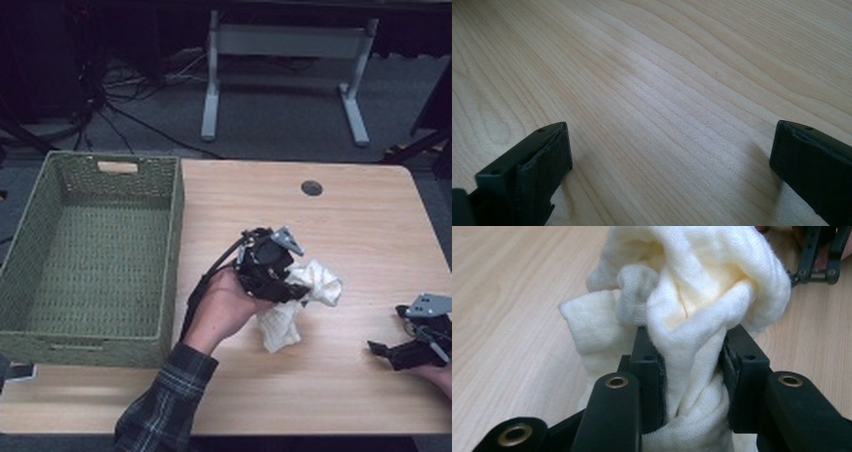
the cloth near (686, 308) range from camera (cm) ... 9.2
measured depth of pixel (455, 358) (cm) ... 21.3
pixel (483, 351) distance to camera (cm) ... 21.7
